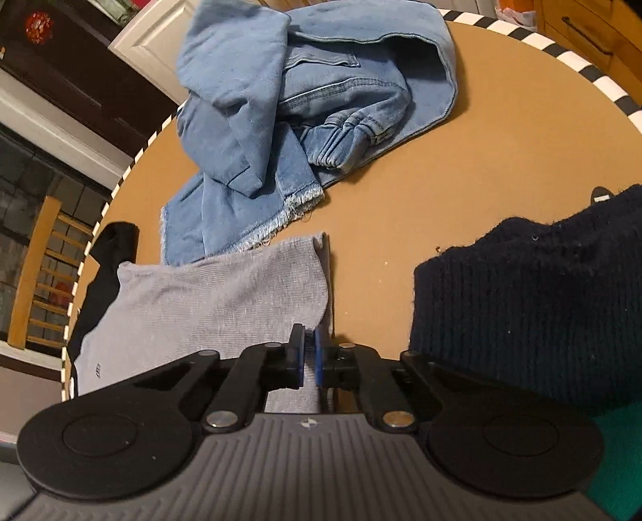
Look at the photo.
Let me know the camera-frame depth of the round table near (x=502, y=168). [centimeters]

15.1 centimeters

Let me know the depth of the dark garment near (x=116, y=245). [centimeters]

33.9 centimeters

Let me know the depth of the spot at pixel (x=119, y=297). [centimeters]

31.4 centimeters

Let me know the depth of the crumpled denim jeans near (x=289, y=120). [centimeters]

21.9 centimeters

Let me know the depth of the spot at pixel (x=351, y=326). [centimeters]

16.7 centimeters

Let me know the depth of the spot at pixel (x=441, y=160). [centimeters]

17.3 centimeters

